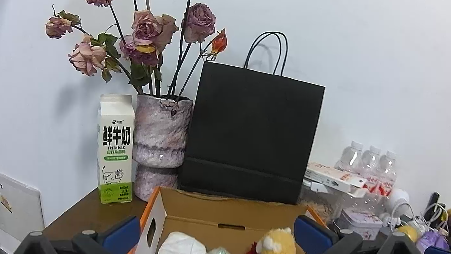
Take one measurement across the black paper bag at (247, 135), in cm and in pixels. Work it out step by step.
True size ~ 24.9 cm
Opposite edges: (190, 124), (310, 149)
Size in the image = sqrt((310 - 190)**2 + (149 - 124)**2) = 123 px
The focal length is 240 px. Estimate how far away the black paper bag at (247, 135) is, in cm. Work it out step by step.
Distance = focal length * true size / size in the image = 240 * 24.9 / 123 = 48.6 cm
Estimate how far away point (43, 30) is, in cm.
55.2
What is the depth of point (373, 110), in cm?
53.4
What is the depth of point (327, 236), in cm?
10.2
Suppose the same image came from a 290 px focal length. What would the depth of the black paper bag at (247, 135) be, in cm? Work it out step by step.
Distance = focal length * true size / size in the image = 290 * 24.9 / 123 = 58.7 cm
